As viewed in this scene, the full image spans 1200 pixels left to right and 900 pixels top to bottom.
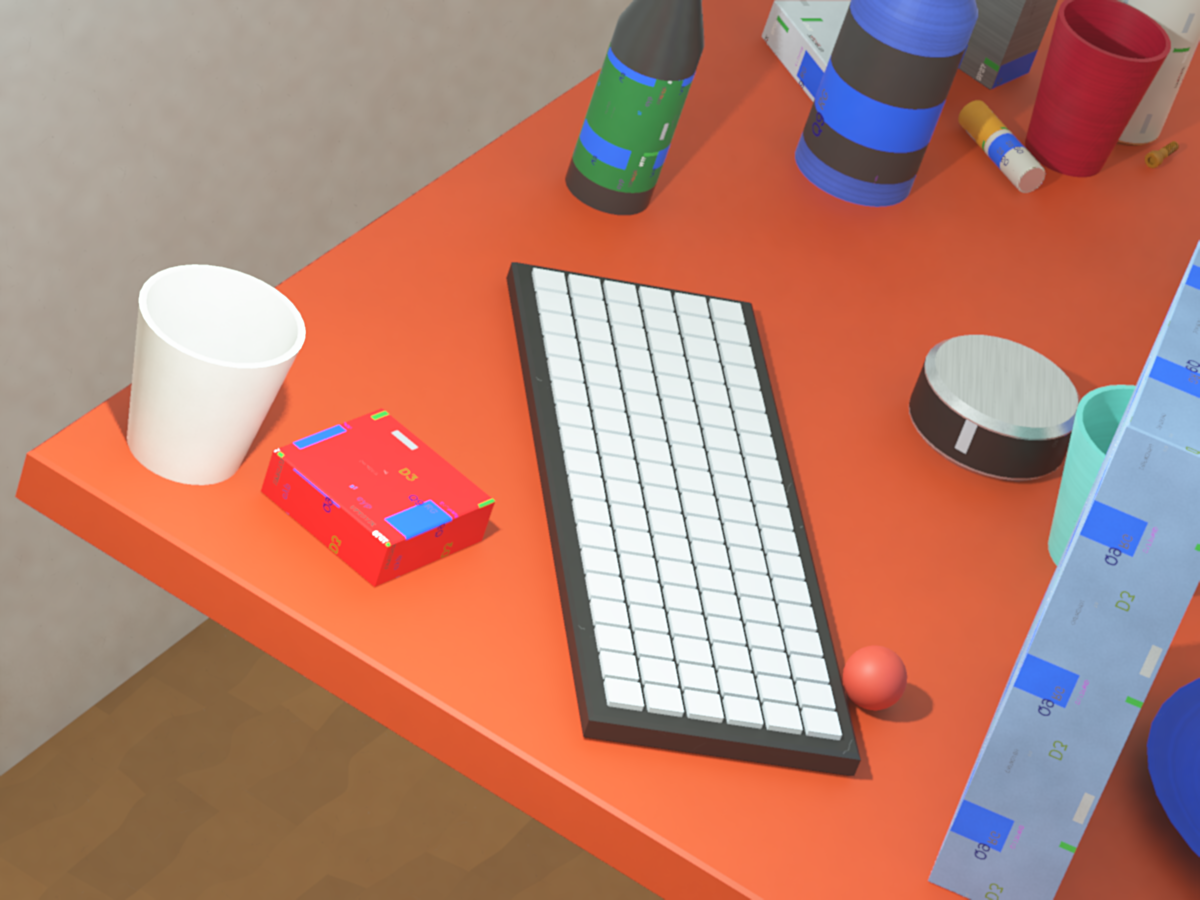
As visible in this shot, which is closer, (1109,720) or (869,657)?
(1109,720)

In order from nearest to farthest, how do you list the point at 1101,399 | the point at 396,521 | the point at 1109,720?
the point at 1109,720 < the point at 396,521 < the point at 1101,399

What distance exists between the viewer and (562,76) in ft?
11.702

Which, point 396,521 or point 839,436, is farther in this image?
point 839,436

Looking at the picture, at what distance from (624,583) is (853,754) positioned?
0.458 ft

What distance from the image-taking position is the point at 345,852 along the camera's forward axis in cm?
332.5

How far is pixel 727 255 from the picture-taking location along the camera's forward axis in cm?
241.6

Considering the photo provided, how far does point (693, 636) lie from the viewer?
6.927 ft

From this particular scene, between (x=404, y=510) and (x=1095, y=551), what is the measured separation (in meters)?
0.349

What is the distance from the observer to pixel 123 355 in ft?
10.109

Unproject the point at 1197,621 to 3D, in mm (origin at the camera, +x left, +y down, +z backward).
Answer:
(-297, 85, -2268)

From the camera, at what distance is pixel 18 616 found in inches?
124.33

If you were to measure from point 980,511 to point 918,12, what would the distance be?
29.9 cm

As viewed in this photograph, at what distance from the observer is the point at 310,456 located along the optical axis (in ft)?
6.963

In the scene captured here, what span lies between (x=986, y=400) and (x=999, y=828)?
13.77 inches

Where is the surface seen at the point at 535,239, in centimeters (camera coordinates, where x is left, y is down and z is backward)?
(3.4, -11.0, -237.5)

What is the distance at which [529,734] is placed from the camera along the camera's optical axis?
204.6 cm
